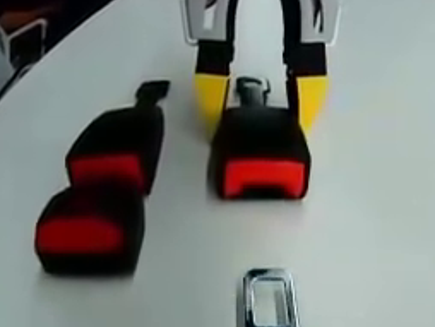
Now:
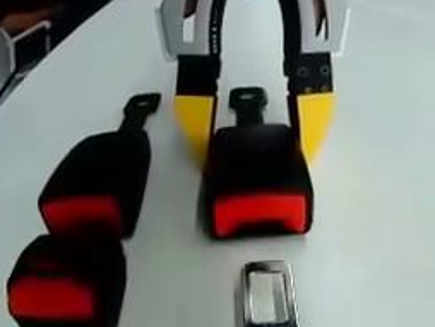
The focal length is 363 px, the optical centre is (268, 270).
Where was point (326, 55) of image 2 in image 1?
[321, 45]
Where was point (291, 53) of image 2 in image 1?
[292, 43]
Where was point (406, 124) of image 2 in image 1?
[392, 114]
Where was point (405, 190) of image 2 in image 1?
[390, 167]
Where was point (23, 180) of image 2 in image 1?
[40, 149]
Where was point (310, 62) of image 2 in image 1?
[308, 51]
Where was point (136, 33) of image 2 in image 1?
[142, 27]
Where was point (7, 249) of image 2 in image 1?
[27, 206]
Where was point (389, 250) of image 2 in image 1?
[377, 212]
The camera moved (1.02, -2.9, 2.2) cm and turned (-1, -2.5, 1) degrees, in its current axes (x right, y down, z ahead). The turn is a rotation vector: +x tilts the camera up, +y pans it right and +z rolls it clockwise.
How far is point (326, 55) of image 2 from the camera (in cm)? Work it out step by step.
Match in image 1: (321, 45)
Lens distortion: too large to triangulate
Depth ≈ 17.2 cm
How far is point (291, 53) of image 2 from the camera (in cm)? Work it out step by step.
Match in image 1: (292, 43)
Lens distortion: too large to triangulate
Depth ≈ 17.2 cm
